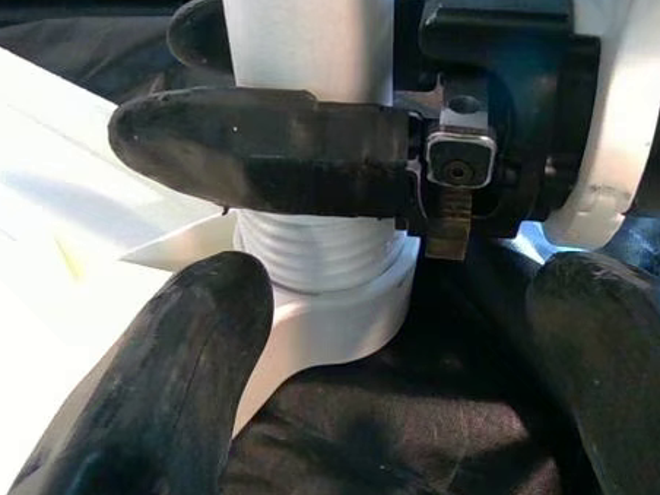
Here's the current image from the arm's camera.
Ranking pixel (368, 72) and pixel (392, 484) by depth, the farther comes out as pixel (392, 484).
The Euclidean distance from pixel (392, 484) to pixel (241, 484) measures 0.037 meters.
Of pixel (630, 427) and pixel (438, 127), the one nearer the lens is pixel (630, 427).
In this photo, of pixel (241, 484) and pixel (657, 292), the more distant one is pixel (241, 484).
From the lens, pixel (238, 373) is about 0.086 meters away.
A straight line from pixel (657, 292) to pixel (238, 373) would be 0.058 meters long.
